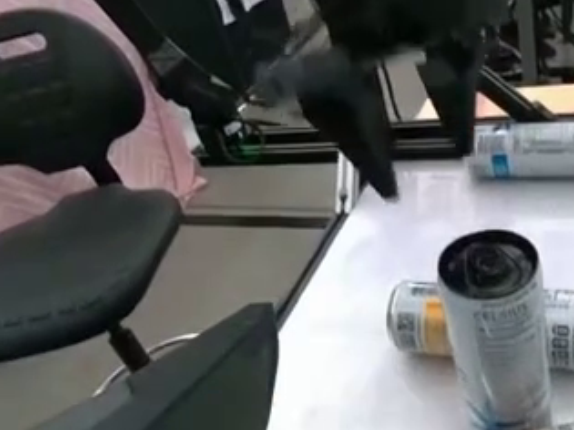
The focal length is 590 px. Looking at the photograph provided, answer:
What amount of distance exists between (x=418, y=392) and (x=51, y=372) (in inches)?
68.23

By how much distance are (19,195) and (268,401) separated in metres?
2.11

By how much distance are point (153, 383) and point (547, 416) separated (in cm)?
33.7

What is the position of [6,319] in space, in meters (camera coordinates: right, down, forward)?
(-0.441, 0.170, 1.032)

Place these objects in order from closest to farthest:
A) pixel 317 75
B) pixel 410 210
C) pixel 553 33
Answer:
pixel 317 75, pixel 410 210, pixel 553 33

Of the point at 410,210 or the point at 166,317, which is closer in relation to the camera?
the point at 410,210

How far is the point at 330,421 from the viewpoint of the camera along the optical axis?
0.45 metres

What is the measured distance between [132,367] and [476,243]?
1.13m

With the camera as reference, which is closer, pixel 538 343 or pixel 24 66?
pixel 538 343

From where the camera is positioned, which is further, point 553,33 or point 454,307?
point 553,33

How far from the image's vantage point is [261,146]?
843 mm

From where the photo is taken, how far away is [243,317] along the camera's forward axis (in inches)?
3.91

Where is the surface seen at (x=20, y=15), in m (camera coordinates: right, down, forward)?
(-0.477, -0.365, 1.196)

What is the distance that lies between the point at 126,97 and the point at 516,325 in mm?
1024

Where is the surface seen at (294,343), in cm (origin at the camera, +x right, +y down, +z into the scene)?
(0.9, 11.5, 52.9)

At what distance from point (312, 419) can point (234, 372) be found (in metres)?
0.39

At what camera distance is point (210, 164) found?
884mm

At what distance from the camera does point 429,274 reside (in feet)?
1.77

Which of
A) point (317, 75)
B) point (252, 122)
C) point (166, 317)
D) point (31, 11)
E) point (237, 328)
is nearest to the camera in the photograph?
point (237, 328)

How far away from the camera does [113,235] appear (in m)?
1.15

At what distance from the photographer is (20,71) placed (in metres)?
1.20

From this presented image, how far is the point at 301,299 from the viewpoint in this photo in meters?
0.57

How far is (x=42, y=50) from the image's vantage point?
3.916ft
